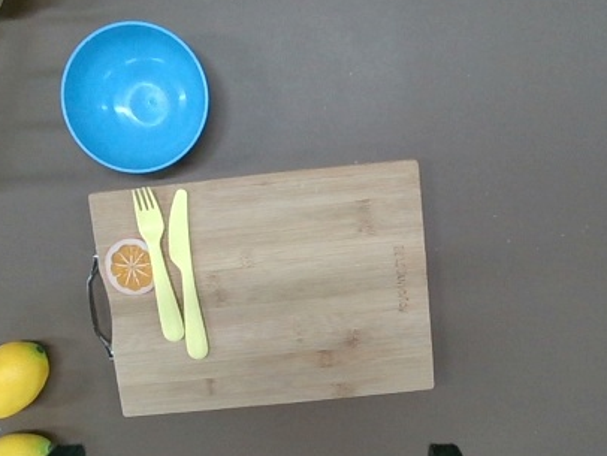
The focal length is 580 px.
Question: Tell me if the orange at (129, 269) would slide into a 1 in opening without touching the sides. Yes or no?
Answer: No.

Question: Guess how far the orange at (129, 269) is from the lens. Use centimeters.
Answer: 58.3 cm.

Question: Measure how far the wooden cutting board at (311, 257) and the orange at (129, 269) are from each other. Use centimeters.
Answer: 18.4 cm.

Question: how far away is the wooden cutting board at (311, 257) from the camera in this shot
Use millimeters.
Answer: 582 mm.

